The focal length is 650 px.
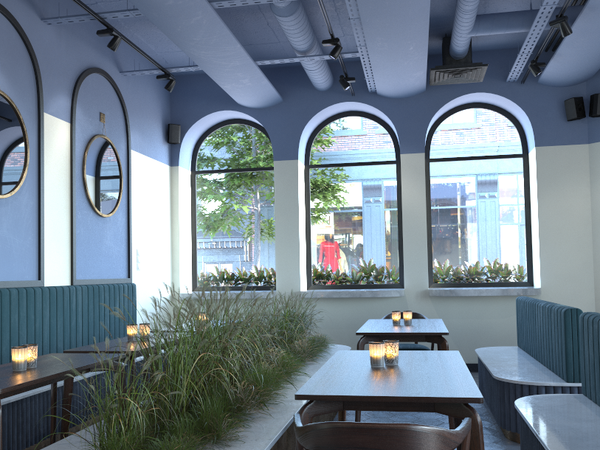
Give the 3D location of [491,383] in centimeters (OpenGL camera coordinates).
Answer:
(151, -125, -516)

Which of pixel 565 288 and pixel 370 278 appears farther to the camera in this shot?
pixel 370 278

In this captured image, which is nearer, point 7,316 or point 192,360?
point 192,360

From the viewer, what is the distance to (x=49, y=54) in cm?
586

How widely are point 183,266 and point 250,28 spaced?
328cm

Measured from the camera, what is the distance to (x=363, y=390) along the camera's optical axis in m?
2.55

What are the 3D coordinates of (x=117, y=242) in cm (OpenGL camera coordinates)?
(-198, -19, -706)

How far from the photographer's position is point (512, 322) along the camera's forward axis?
7832 millimetres

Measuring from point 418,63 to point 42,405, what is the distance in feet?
16.2

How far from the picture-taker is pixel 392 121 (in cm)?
825

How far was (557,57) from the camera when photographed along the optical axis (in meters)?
7.01

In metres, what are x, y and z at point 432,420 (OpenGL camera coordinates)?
(1.08, -1.60, -5.31)

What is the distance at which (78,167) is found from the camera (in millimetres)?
6291

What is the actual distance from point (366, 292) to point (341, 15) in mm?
3169

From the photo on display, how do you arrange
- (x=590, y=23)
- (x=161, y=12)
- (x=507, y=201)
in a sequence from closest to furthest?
(x=161, y=12) < (x=590, y=23) < (x=507, y=201)

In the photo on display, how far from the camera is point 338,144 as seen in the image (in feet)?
29.0

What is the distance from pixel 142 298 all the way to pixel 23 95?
299 centimetres

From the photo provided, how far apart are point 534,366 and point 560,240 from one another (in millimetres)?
3030

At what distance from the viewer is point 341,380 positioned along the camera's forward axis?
281cm

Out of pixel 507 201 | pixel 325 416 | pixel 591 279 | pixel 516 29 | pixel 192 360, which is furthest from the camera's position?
pixel 507 201

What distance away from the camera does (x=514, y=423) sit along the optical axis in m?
4.57

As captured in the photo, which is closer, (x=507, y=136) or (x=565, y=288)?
(x=565, y=288)

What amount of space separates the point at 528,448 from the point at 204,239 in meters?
6.26
